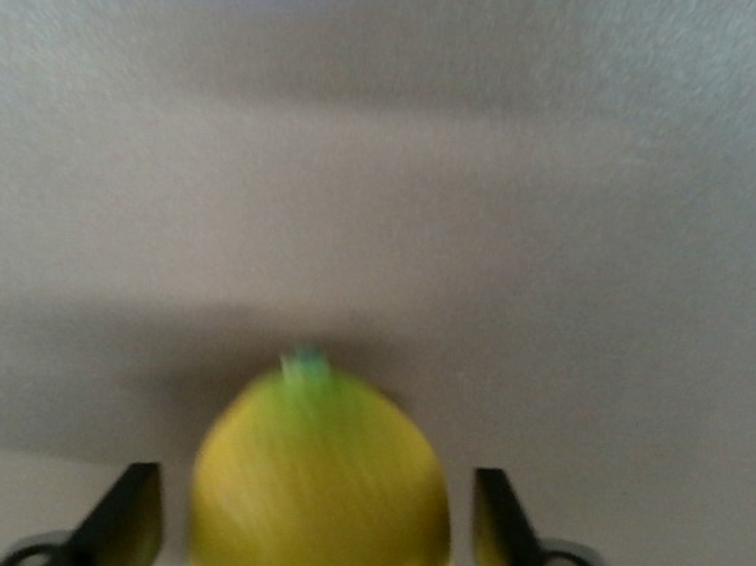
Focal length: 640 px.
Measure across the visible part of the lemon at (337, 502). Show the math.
Physical size ≈ 5.3 cm
Endpoints: (192, 502), (446, 502)
Size in the image = 446 - 192 = 254 px
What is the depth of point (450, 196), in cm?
14.9
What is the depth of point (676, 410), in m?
0.179
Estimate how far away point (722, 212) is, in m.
0.156
